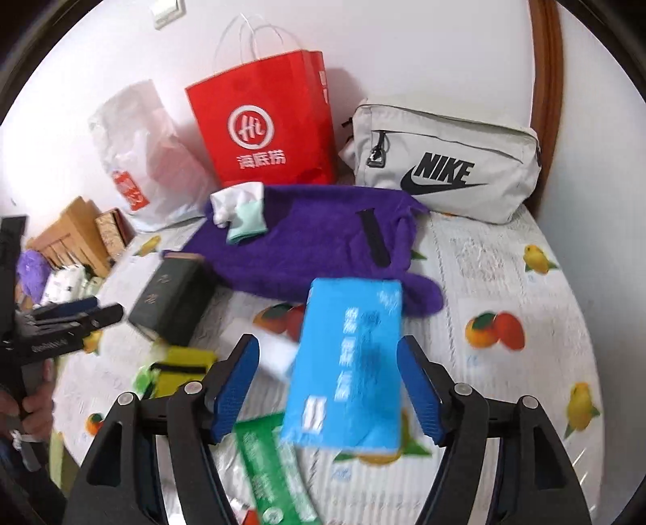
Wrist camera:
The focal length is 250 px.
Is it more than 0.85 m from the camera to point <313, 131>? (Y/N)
N
